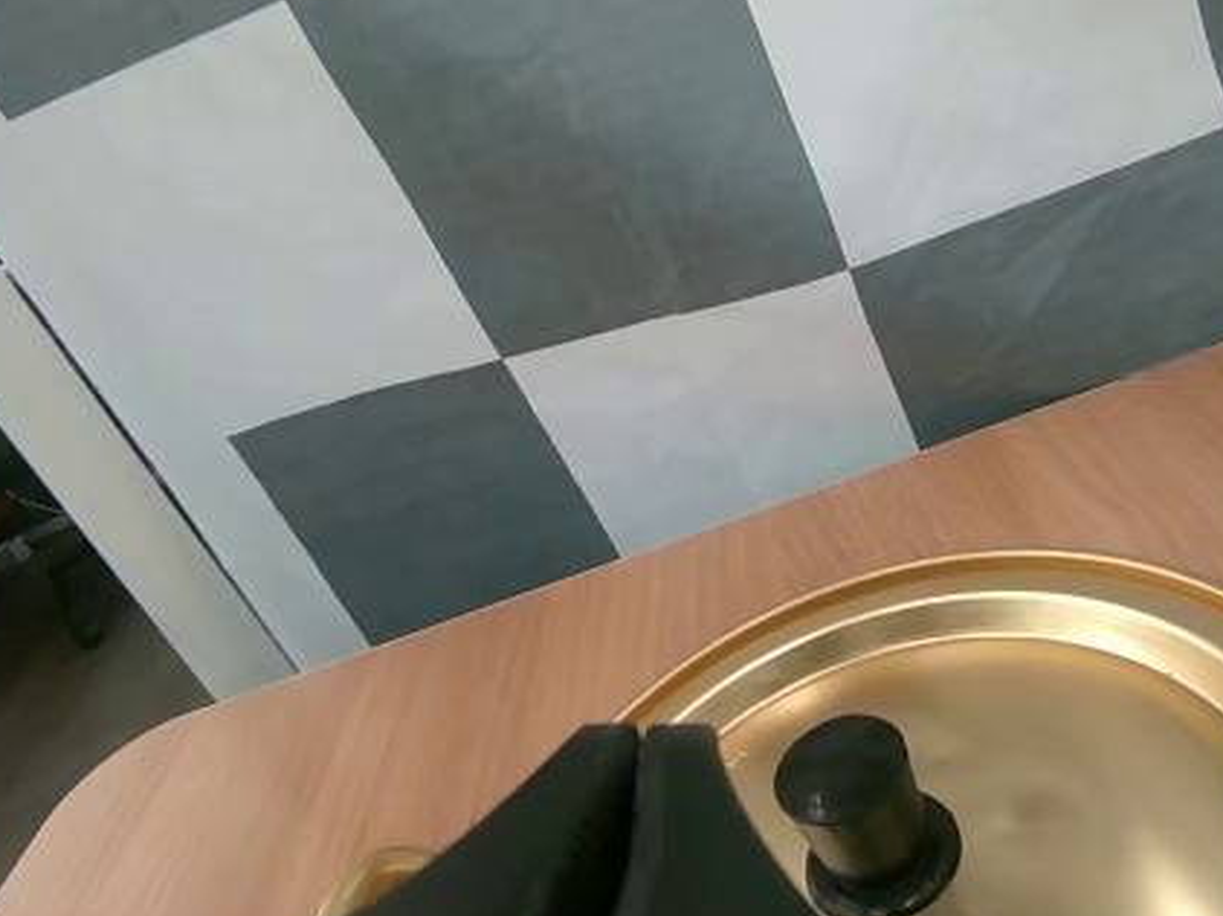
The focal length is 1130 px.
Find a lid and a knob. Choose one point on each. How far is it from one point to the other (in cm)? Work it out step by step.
Lid: at (1201, 865), depth ≈ 18.1 cm
Knob: at (879, 836), depth ≈ 18.0 cm
Gap in the image plane ≈ 5.2 cm
Depth gap = 18.1 - 18.0 = 0.1 cm
Total distance = sqrt(gap in the image plane^2 + depth gap^2) = sqrt(5.2^2 + 0.1^2) = 5.2 cm
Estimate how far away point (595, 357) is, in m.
0.475
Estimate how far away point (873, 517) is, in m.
0.430
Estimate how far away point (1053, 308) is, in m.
0.444
